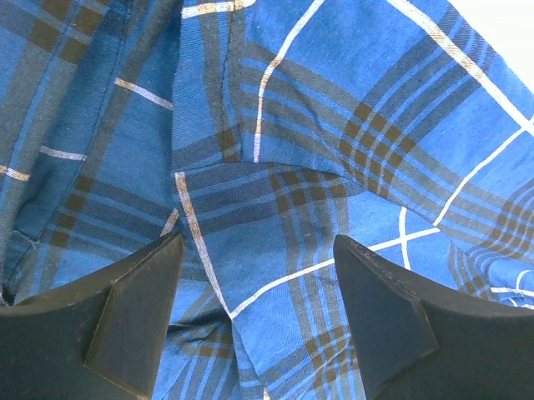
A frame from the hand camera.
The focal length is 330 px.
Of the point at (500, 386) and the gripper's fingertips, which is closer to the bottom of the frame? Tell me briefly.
The point at (500, 386) is closer to the bottom edge than the gripper's fingertips.

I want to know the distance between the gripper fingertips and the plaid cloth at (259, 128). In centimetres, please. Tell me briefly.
The plaid cloth at (259, 128) is located 5.1 cm from the end effector's fingertips.

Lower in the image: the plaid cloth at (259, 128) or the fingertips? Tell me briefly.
The fingertips are lower in the image.

